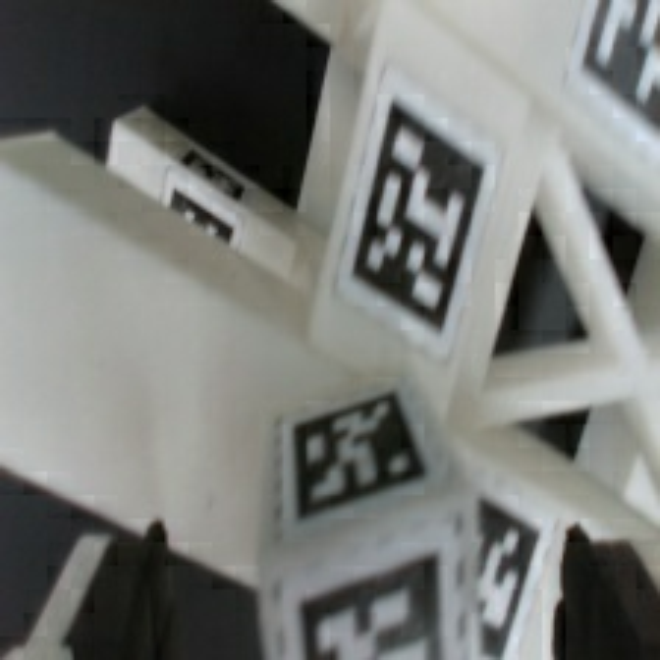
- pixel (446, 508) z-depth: 2.4 in
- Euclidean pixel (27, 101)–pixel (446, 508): 6.8 in
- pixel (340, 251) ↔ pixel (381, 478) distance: 1.1 in
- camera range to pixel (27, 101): 6.5 in
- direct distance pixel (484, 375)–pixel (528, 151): 1.1 in
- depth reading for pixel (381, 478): 2.6 in
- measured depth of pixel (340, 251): 3.3 in
